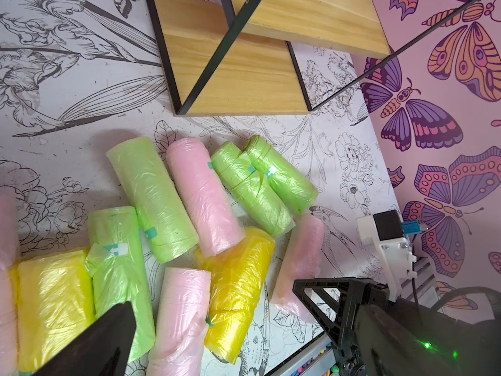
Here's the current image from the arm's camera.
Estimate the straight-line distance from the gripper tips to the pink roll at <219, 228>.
19.7 centimeters from the fingertips.

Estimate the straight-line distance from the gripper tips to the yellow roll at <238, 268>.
20.2 centimeters from the fingertips.

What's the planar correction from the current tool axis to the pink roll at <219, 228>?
Move the gripper 3.4 centimeters left and 8.8 centimeters down.

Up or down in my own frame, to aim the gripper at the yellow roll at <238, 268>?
Move the gripper down.

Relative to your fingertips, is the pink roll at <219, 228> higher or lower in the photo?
In the photo, the pink roll at <219, 228> appears higher than the fingertips.

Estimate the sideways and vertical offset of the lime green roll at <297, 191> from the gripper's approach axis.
Shift 7.9 centimeters right and 9.1 centimeters down.

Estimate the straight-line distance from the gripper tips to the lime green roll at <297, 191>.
29.3 centimeters from the fingertips.

